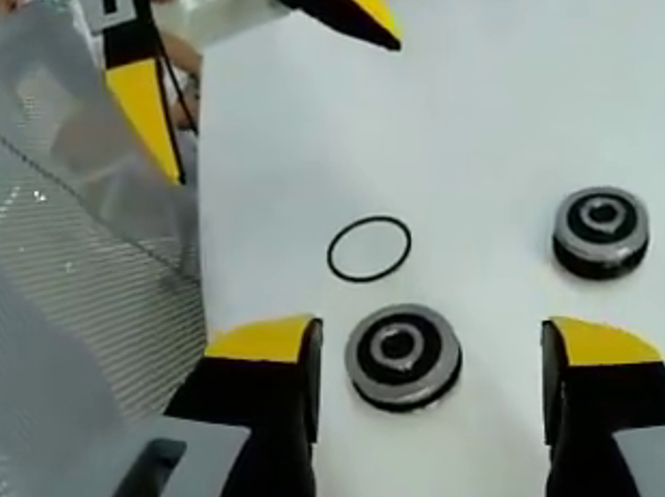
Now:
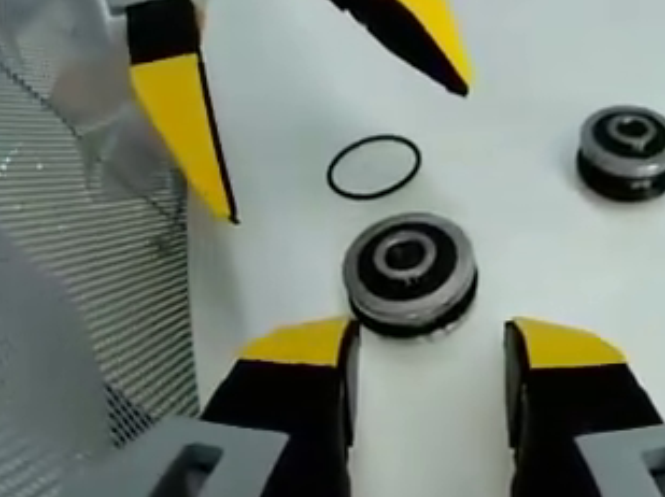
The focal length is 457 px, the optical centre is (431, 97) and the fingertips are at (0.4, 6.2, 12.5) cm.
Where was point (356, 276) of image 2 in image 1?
[355, 362]
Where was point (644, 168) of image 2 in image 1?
[614, 253]
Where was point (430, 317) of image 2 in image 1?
[423, 395]
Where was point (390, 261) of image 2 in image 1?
[385, 350]
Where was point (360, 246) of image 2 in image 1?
[358, 335]
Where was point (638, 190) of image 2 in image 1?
[610, 269]
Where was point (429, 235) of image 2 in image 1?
[417, 326]
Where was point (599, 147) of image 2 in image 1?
[572, 234]
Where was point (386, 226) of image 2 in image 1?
[380, 317]
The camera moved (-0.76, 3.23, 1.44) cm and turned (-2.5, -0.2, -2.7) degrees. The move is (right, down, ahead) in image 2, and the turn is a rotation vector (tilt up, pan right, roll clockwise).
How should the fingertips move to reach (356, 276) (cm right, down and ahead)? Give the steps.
Match in image 1: (355, 362)
Lens distortion: too large to triangulate
Depth ≈ 13.1 cm
Right of the camera ≈ -2.3 cm
Down from the camera ≈ 5.5 cm
From the fingertips = (right, down, depth) - fingertips = (-2.3, 5.5, 13.1) - (0.4, 6.2, 12.5) = (-2.7, -0.7, 0.6) cm
Is that point where the fingertips would close? maybe
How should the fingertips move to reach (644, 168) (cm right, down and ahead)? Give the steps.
Match in image 1: (614, 253)
Lens distortion: too large to triangulate
Depth ≈ 15.2 cm
Right of the camera ≈ 7.7 cm
Down from the camera ≈ 2.6 cm
From the fingertips = (right, down, depth) - fingertips = (7.7, 2.6, 15.2) - (0.4, 6.2, 12.5) = (7.3, -3.6, 2.7) cm
Is that point where the fingertips would close? no
